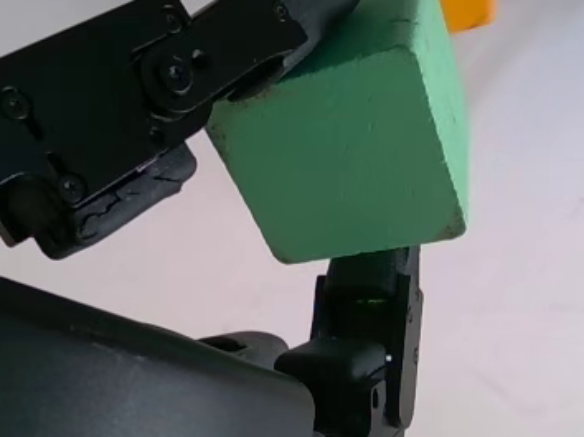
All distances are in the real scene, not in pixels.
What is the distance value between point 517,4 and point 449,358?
30.2 cm

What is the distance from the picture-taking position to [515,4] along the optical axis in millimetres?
316

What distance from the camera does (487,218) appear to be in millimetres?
417

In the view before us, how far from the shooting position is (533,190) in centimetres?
40.1

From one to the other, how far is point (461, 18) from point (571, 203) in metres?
0.24

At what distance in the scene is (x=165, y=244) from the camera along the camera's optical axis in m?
0.42

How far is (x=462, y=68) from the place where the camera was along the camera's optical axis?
34.0 centimetres

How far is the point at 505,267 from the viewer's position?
1.479ft

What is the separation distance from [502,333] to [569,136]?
7.42 inches

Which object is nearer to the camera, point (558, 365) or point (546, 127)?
point (546, 127)

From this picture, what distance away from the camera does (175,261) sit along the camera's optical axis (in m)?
0.43

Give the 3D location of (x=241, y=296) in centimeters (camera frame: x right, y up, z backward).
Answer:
(-3.6, -5.5, -46.1)

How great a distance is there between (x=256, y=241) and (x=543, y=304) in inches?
8.64

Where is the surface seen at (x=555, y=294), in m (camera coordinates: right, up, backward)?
(0.188, -0.054, -0.473)

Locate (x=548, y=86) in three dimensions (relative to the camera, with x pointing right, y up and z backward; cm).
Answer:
(13.6, 7.0, -35.0)

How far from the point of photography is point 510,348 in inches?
20.43

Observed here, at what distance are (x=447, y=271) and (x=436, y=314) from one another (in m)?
0.05

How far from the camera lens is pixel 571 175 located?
0.39 meters

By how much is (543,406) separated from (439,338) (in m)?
0.15
